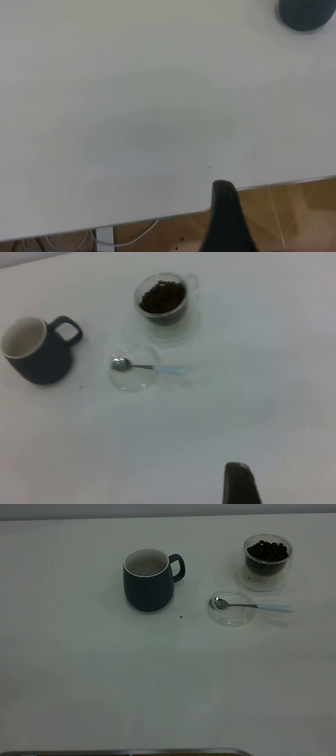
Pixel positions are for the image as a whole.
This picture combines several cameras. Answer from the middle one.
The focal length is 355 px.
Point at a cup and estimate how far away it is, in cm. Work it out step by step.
Location: (36, 352)
Endpoints: (26, 379), (47, 323)
Span in pixels = √((47 − 26)² + (379 − 323)²) = 60 px
Actual span ≈ 9.8 cm
Depth = focal length × actual span / span in pixels = 355 × 9.8 / 60 = 58.0 cm
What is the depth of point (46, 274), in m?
0.74
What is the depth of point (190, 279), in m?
0.64
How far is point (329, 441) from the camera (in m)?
0.46
